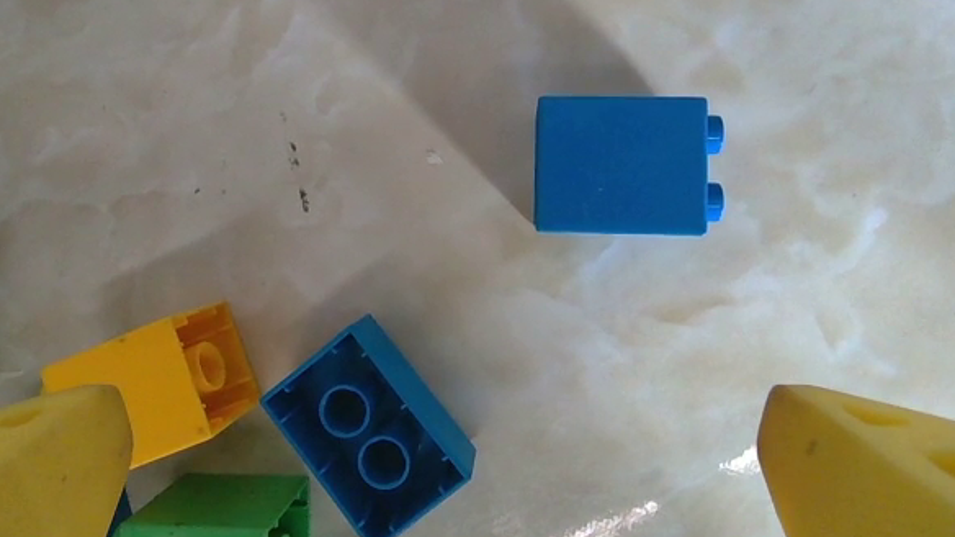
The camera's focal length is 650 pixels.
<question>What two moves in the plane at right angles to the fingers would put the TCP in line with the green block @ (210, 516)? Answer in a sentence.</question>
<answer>Move the gripper 5.9cm to the left and 7.5cm down.</answer>
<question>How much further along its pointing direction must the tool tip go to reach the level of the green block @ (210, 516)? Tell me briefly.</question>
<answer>3.9cm forward.</answer>
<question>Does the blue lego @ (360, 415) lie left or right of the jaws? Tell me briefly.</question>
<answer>Left, I think.</answer>
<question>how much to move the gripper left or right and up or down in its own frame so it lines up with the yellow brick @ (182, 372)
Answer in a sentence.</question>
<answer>In the gripper's frame, pointing the fingers straight at the yellow brick @ (182, 372) calls for a shift of 6.4cm to the left and 4.0cm down.</answer>
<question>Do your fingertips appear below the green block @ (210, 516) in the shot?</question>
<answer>No.</answer>
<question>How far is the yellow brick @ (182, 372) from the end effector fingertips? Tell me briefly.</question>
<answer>Approximately 9.2cm.</answer>
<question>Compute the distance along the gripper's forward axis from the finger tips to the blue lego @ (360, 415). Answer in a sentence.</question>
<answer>That'd be 5.4cm.</answer>
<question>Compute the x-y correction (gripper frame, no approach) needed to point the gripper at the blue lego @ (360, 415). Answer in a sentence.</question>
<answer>To line the gripper up with the blue lego @ (360, 415) in its own frame, it should move 2.1cm to the left and 5.5cm down.</answer>
